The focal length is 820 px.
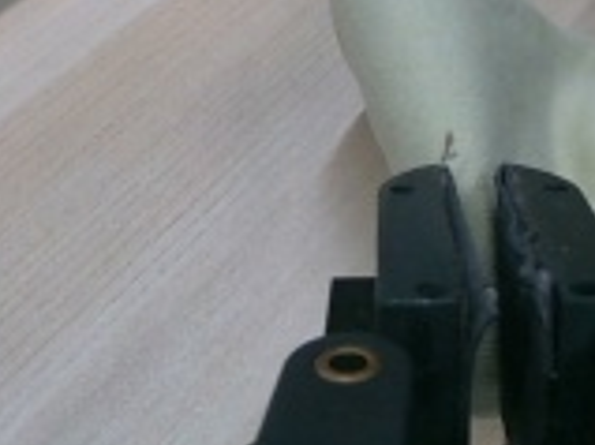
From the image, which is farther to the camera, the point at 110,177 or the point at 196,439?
the point at 110,177

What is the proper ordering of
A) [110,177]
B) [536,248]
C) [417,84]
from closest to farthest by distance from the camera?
[536,248], [417,84], [110,177]

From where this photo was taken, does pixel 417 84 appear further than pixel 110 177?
No

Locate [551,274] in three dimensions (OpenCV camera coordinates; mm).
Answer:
(23, 5, 72)

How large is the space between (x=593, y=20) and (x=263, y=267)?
98 mm

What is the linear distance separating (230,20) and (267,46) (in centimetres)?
1.1

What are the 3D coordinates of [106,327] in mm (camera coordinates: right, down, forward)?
(-34, 19, 155)

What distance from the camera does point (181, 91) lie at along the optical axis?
0.583 ft

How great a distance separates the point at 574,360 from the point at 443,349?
0.01 m

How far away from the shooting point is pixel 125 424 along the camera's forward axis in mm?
147

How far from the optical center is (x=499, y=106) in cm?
10.1

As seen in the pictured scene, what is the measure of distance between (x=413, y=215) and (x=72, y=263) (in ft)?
0.32

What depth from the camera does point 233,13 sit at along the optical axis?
0.615 feet

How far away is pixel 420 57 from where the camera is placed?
9.8 centimetres

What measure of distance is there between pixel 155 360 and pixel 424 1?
3.33 inches

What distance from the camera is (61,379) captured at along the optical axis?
0.15 meters

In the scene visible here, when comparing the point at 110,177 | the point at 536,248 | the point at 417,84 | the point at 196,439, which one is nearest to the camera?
the point at 536,248

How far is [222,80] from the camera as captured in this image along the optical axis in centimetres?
17.9

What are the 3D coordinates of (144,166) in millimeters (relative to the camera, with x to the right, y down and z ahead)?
(-30, -12, 170)

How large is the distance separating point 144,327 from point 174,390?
0.01m

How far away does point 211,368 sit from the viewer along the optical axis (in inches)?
5.94

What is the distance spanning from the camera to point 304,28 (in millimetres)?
185
